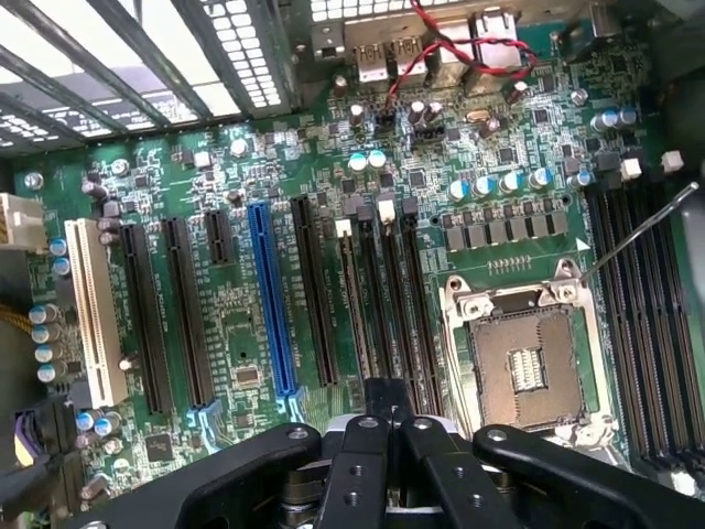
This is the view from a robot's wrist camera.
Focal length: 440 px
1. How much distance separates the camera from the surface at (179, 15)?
12.8 centimetres
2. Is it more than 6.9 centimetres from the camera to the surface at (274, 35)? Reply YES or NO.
YES
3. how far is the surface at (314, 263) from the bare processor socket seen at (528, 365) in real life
11.5 centimetres
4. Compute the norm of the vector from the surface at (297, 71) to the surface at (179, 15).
8.5 centimetres
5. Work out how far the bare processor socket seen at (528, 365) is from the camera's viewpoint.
21.0 centimetres
